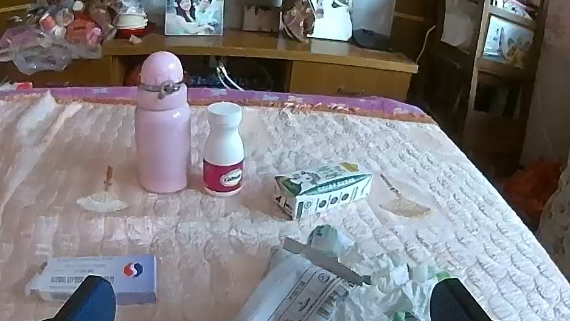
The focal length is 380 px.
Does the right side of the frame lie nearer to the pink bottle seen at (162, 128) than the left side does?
no
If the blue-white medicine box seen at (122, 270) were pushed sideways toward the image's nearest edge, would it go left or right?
left
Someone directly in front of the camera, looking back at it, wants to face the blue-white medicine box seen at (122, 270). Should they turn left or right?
right
